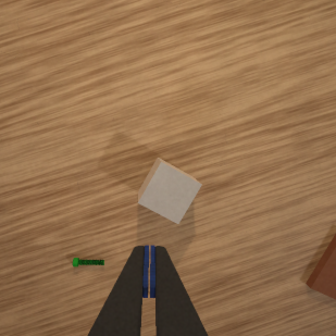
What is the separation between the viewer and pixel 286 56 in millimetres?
270

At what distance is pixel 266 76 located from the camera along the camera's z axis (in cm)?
27.0

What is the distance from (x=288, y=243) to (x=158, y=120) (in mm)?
202

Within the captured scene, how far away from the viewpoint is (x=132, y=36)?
0.820ft

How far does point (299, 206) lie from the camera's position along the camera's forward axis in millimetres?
295

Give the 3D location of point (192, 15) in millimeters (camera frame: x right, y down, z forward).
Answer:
(23, -146, 254)

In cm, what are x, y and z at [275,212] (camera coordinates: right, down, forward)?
(11.9, 5.0, 29.2)

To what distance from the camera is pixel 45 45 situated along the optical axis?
0.242 meters

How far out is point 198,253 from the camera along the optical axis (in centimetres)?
28.9

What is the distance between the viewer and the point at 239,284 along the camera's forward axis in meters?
0.300

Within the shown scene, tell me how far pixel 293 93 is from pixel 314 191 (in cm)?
10.9

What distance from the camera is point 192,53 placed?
0.259 m

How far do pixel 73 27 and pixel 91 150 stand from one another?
0.383 ft

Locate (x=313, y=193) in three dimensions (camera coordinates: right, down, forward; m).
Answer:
(0.160, 0.029, 0.294)

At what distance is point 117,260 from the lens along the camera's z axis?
27.9cm
